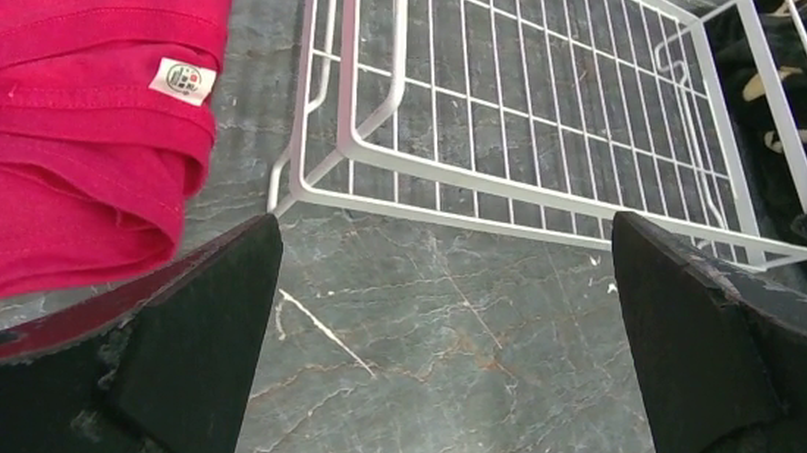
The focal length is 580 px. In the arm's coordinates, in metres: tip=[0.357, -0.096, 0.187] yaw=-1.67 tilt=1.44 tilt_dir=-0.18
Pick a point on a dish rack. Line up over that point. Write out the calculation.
Dish rack: at (506, 90)
Spot straight below the gripper: (252, 346)
Offset right in the image ≈ 0.164 m
Offset up in the image ≈ 0.215 m
Image right, in the arm's axes = (cos(yaw), sin(yaw)) = (cos(-1.67), sin(-1.67)) = (-0.099, -0.995)
Image up, in the arm's axes = (-sin(yaw), cos(yaw)) = (0.995, -0.099)
Move = offset right × image right + offset up × image up = 0.164 × (-0.099, -0.995) + 0.215 × (0.995, -0.099) = (0.198, -0.184) m
New position = tip + move = (0.357, -0.096) + (0.198, -0.184) = (0.555, -0.280) m
Length of the move = √(0.198² + (-0.184)²) = 0.270 m
Already lined up (within 0.02 m)? 0.270 ≥ 0.02, so no
